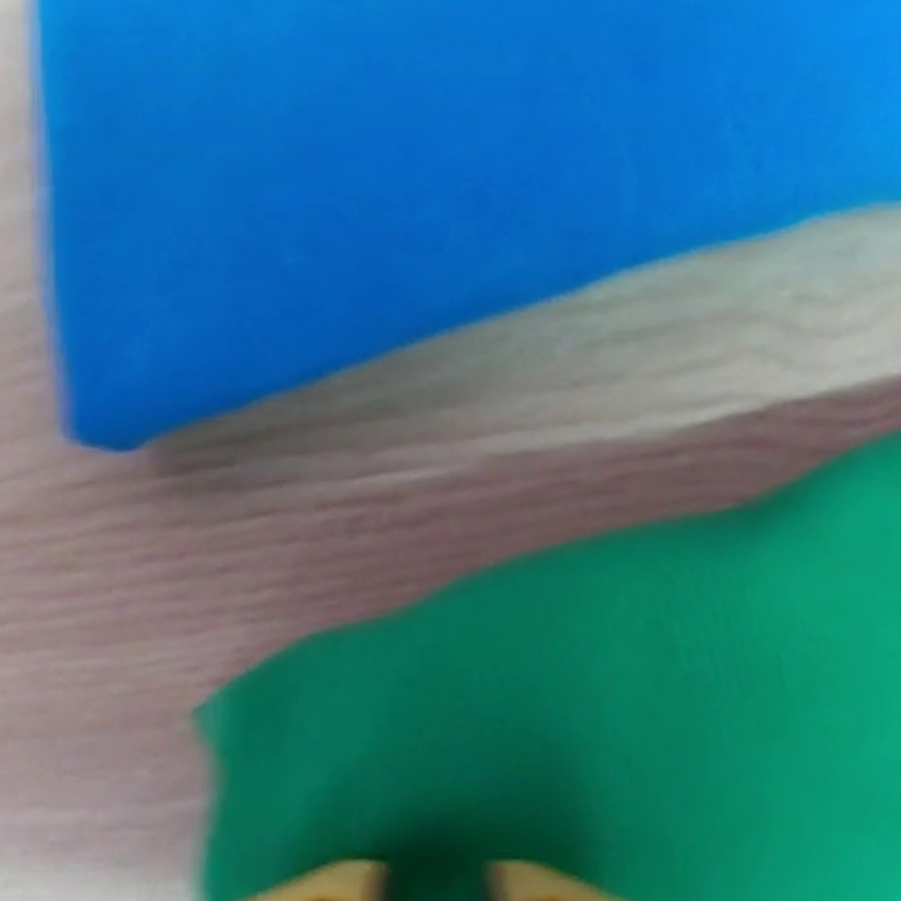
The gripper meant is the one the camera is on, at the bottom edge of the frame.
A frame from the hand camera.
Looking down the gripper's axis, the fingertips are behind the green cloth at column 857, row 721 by 17mm.
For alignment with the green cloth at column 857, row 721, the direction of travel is right.
